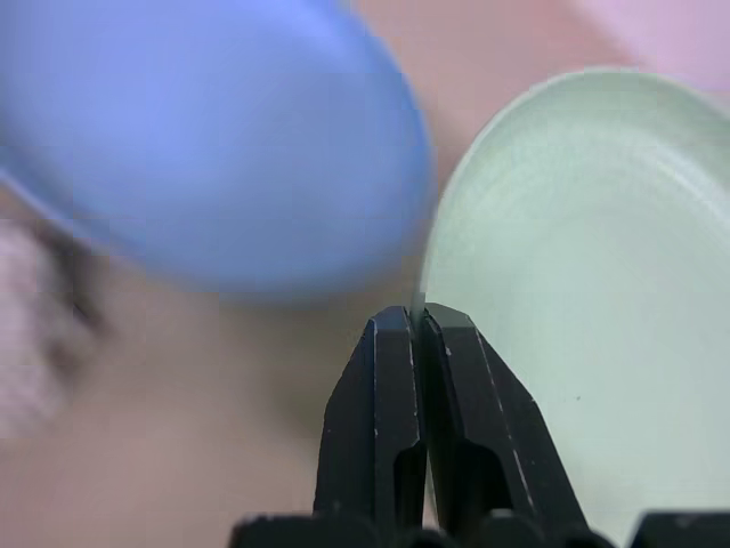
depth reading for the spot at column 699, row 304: 17 cm
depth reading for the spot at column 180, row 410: 15 cm
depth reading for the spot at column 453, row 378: 7 cm
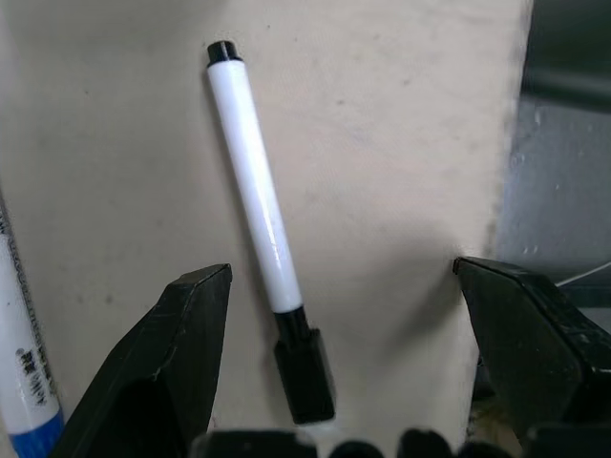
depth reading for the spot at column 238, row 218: 11 cm
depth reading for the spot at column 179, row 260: 11 cm
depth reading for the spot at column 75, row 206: 11 cm
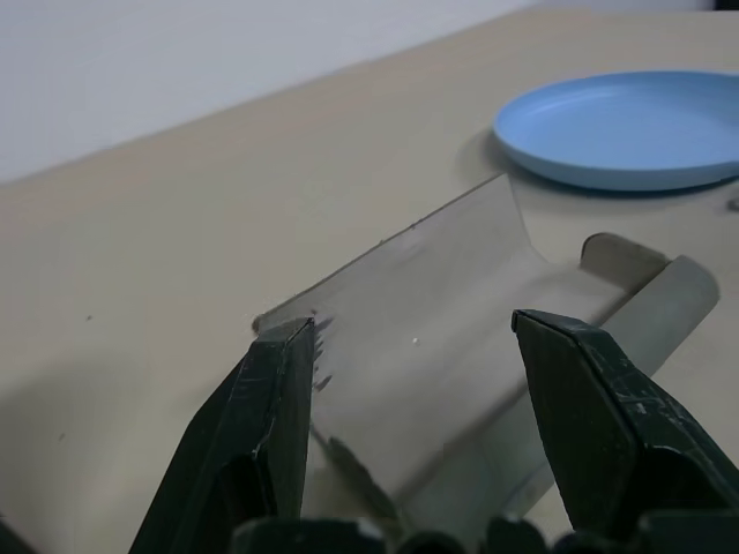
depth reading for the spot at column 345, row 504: 15 cm
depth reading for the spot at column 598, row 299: 20 cm
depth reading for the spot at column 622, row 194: 27 cm
